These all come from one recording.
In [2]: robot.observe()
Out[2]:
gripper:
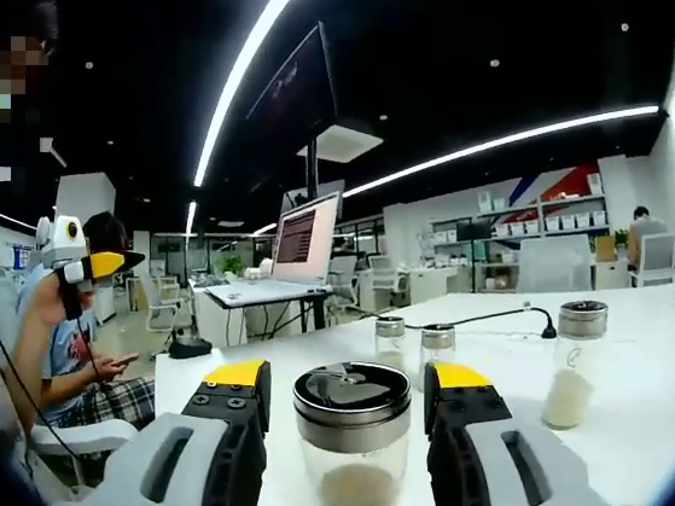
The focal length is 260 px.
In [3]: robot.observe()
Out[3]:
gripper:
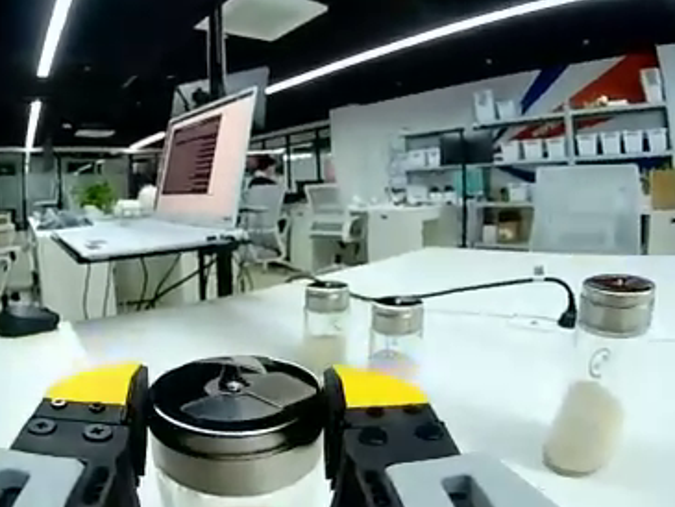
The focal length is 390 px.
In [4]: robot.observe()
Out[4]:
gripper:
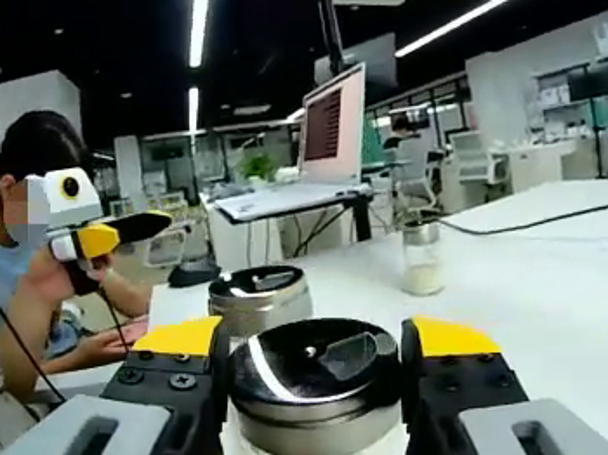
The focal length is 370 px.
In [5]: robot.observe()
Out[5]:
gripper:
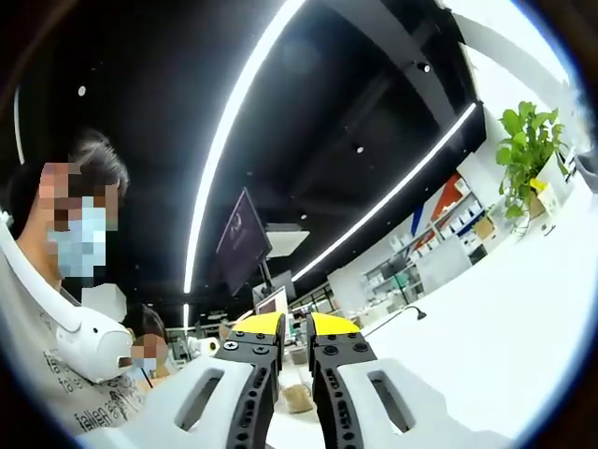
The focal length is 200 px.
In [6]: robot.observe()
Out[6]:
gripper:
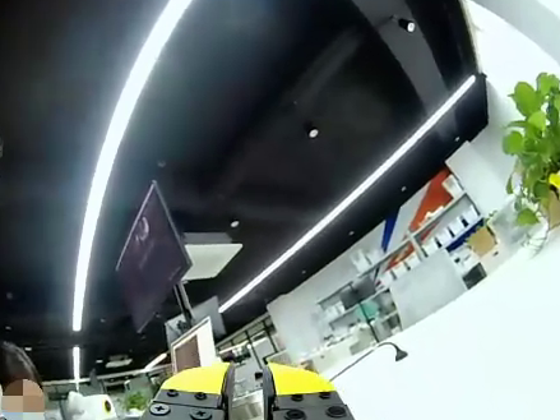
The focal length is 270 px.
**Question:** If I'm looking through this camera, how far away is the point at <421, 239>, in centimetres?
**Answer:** Around 481 cm.

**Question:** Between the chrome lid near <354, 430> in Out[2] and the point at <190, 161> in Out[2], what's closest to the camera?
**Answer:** The chrome lid near <354, 430> in Out[2].

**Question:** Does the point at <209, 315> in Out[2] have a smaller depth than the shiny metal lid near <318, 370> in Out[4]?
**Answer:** No.

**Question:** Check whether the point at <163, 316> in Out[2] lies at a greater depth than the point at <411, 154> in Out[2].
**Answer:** No.

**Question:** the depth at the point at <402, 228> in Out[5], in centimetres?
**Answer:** Around 527 cm.

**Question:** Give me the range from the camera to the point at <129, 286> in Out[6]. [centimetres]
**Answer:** Around 103 cm.

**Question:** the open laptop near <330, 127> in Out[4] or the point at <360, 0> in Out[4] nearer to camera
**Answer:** The open laptop near <330, 127> in Out[4].

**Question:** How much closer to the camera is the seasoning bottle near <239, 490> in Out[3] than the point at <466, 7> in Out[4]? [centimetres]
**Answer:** 352 cm.

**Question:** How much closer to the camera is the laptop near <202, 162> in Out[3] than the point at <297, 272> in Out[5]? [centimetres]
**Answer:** 470 cm.

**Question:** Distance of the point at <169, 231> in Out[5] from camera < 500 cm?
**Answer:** Yes.

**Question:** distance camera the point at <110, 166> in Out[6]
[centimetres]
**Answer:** Around 178 cm.

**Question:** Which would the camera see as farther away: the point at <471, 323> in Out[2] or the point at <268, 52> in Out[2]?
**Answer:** The point at <268, 52> in Out[2].

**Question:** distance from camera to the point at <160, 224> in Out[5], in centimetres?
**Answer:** Around 274 cm.

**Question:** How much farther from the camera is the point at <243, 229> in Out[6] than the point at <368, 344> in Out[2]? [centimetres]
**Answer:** 345 cm.

